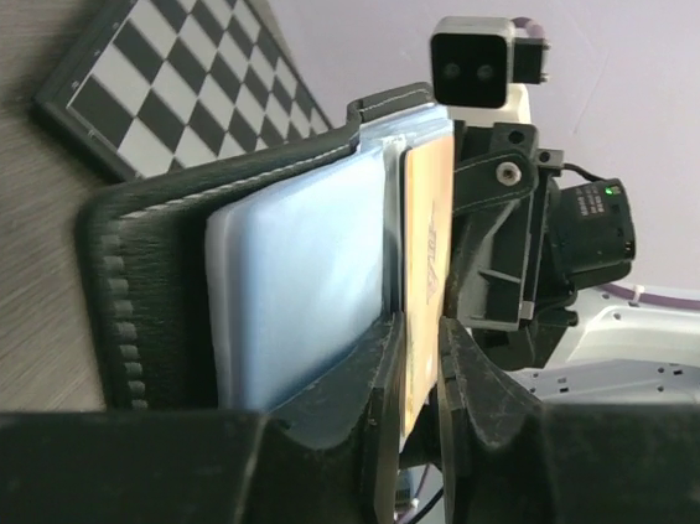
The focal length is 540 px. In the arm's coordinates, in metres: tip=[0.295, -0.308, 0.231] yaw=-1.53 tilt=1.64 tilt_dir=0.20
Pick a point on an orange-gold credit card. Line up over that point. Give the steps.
Orange-gold credit card: pixel (429, 159)
Going straight down, the gripper lands at: (414, 322)
Error right in the image ≈ -0.029 m (as if seen from straight overhead; perspective puts the point's pixel right of the landing spot)
Error up in the image ≈ 0.032 m
Image right, in the arm's axes = (cos(yaw), sin(yaw)) = (cos(-1.53), sin(-1.53)) = (0.041, -0.999)
Image up, in the arm's axes = (-sin(yaw), cos(yaw)) = (0.999, 0.041)
Move = error right × image right + error up × image up = -0.029 × (0.041, -0.999) + 0.032 × (0.999, 0.041) = (0.031, 0.030) m
Target = tip + move = (0.295, -0.308) + (0.031, 0.030) = (0.326, -0.278) m
Length of the move = √(0.031² + 0.030²) = 0.043 m
Lined up to begin with (within 0.02 m)? 0.043 ≥ 0.02, so no
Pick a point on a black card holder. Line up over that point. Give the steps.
Black card holder: pixel (140, 221)
Going straight down, the gripper lands at: (414, 322)
Error right in the image ≈ -0.074 m
Error up in the image ≈ -0.038 m (as if seen from straight overhead; perspective puts the point's pixel above the landing spot)
Image right, in the arm's axes = (cos(yaw), sin(yaw)) = (cos(-1.53), sin(-1.53)) = (0.041, -0.999)
Image up, in the arm's axes = (-sin(yaw), cos(yaw)) = (0.999, 0.041)
Move = error right × image right + error up × image up = -0.074 × (0.041, -0.999) + (-0.038) × (0.999, 0.041) = (-0.041, 0.072) m
Target = tip + move = (0.295, -0.308) + (-0.041, 0.072) = (0.254, -0.236) m
Length of the move = √((-0.041)² + 0.072²) = 0.083 m
Lined up to begin with (within 0.02 m)? 0.083 ≥ 0.02, so no
